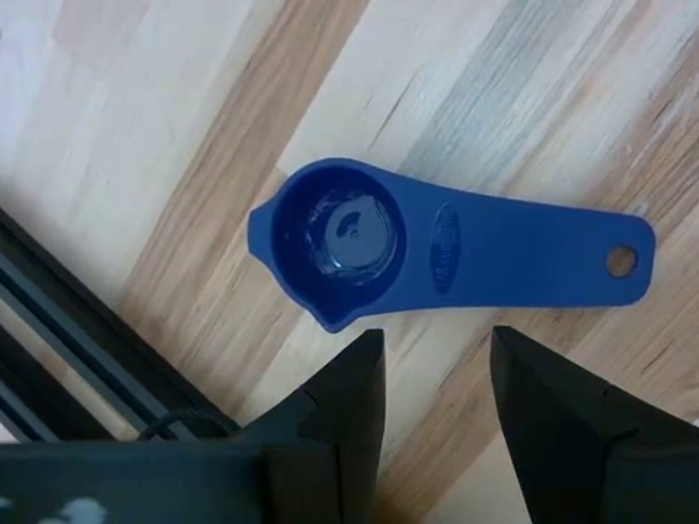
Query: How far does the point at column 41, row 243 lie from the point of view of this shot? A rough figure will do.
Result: 0.25 metres
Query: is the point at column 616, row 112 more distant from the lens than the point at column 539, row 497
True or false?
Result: true
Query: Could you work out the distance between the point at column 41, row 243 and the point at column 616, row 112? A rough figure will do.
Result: 0.26 metres
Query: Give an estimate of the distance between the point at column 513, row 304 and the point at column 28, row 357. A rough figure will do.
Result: 0.24 metres
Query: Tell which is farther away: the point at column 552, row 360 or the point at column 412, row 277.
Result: the point at column 412, row 277
